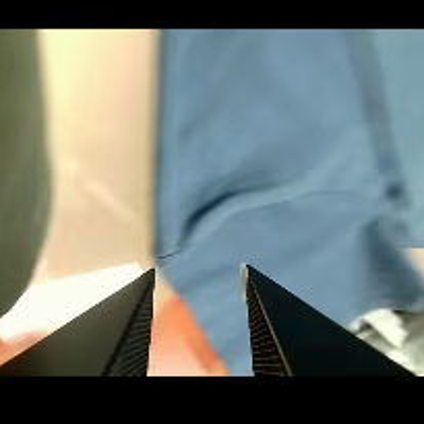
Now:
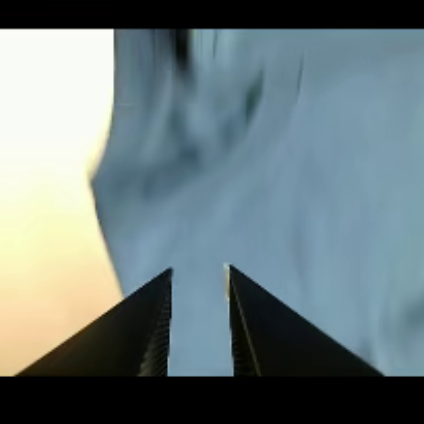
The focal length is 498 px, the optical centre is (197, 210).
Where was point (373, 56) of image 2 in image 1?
out of view
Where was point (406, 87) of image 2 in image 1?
out of view
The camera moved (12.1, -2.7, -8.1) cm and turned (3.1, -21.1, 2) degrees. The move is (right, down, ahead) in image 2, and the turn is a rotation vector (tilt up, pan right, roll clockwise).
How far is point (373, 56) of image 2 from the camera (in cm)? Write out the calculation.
Match in image 1: out of view, so can't triangulate
Estimated depth ≈ 28.6 cm
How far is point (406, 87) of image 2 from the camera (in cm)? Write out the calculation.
Match in image 1: out of view, so can't triangulate
Estimated depth ≈ 30.2 cm
